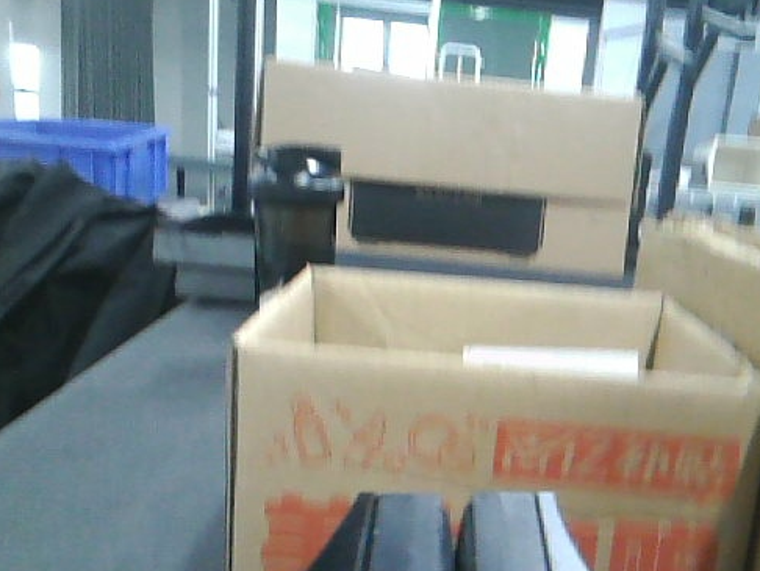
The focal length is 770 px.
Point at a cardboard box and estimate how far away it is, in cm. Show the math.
Position in the image: (357, 398)
Edge pixels: (231, 433), (750, 514)
Size in pixels = sqrt((750 - 231)^2 + (514 - 433)^2) = 525 px
Real size ≈ 19.7 cm
Distance = focal length * real size / size in pixels = 770 * 19.7 / 525 = 28.9 cm
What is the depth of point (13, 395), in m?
1.012
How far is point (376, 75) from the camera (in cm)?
88.5
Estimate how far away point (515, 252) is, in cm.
96.2
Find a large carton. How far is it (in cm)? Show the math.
Position in the image: (496, 174)
Edge pixels: (437, 260), (455, 83)
Size in pixels = sqrt((455 - 437)^2 + (260 - 83)^2) = 178 px
Real size ≈ 21.1 cm
Distance = focal length * real size / size in pixels = 770 * 21.1 / 178 = 91.3 cm
